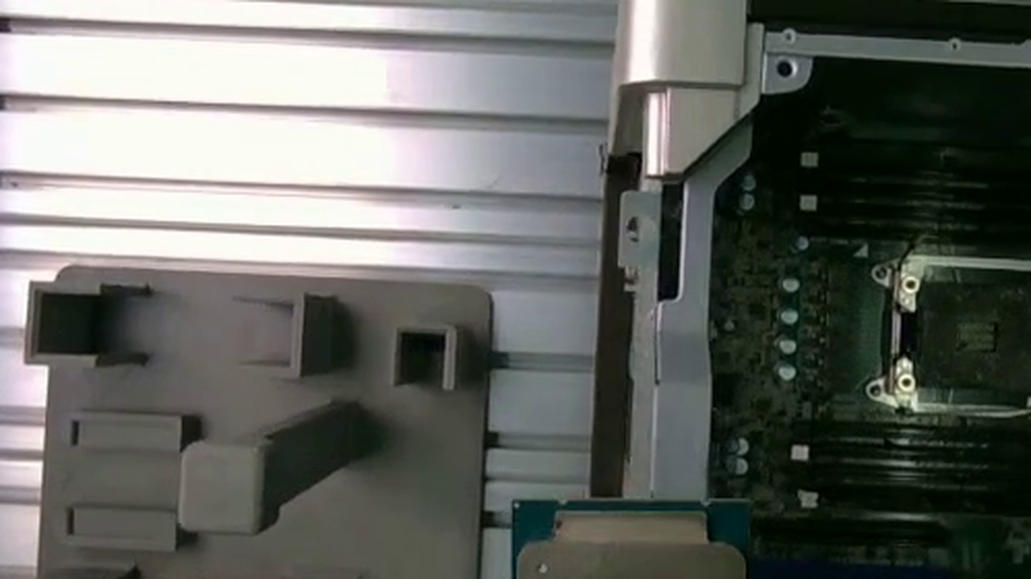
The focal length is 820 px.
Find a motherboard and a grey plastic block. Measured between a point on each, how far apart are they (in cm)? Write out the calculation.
Motherboard: at (978, 307), depth ≈ 38.7 cm
Grey plastic block: at (358, 466), depth ≈ 40.4 cm
Gap across the image ≈ 30.8 cm
Depth gap = 40.4 − 38.7 = 1.7 cm
Distance = √(gap across the image² + depth gap²) = √(30.8² + 1.7²) = 30.8 cm
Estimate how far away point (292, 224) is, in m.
0.414
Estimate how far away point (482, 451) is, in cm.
40.7
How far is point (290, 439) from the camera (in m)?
0.305
